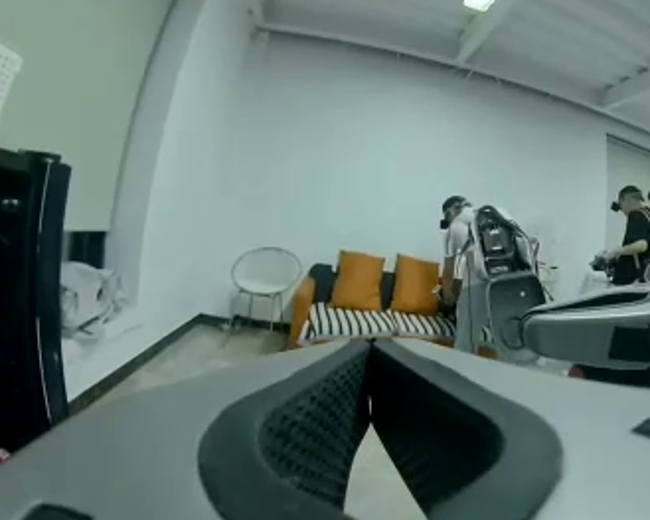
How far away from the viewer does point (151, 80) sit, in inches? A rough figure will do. Somewhere near 56 in.
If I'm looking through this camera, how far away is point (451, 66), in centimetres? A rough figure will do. It's about 233 cm away.
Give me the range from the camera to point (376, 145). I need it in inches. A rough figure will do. Roughly 97 in from the viewpoint.
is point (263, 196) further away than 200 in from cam no
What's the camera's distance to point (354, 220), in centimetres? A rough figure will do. Roughly 256 cm.
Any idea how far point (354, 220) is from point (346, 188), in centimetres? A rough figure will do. ~29 cm
